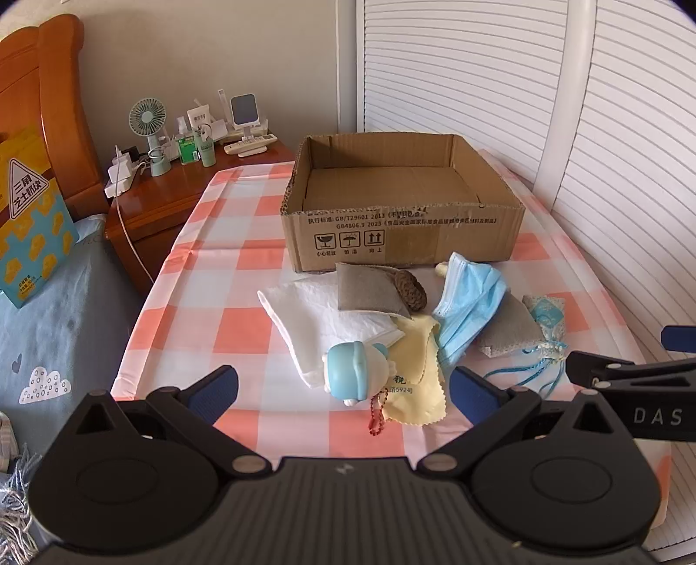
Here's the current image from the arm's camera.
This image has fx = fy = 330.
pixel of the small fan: (148, 122)
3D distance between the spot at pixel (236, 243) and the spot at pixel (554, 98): 53.3 centimeters
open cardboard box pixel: (403, 233)
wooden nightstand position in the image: (174, 191)
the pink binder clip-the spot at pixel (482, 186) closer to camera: no pink binder clip visible
